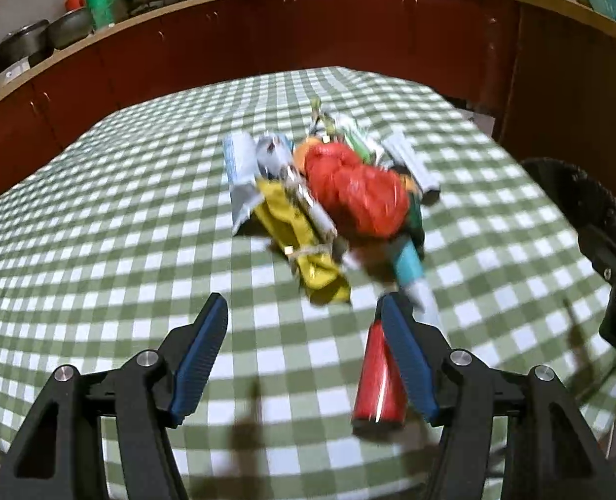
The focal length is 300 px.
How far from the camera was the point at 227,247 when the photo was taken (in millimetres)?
213

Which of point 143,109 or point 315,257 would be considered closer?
point 315,257

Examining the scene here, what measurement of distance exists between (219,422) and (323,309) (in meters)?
0.087

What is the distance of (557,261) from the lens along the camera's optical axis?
6.52 inches

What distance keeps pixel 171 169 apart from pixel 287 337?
227 millimetres

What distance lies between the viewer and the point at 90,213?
0.265 metres

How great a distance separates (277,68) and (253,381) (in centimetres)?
210.1

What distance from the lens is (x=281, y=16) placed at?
147.1 cm

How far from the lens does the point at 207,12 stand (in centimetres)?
125.2

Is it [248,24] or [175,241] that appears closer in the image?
[175,241]

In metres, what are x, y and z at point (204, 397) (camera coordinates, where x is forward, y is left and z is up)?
(0.145, 0.055, -0.081)

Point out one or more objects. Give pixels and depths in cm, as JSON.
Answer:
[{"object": "red can", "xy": [378, 385], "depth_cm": 11.9}]

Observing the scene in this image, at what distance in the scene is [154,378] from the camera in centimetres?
7.0

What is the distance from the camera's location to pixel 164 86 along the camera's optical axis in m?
1.236

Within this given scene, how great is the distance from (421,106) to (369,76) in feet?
0.393

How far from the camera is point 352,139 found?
9.19 inches

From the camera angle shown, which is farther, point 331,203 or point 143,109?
point 143,109

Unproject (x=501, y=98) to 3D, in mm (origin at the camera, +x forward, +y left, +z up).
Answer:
(521, -439, 331)
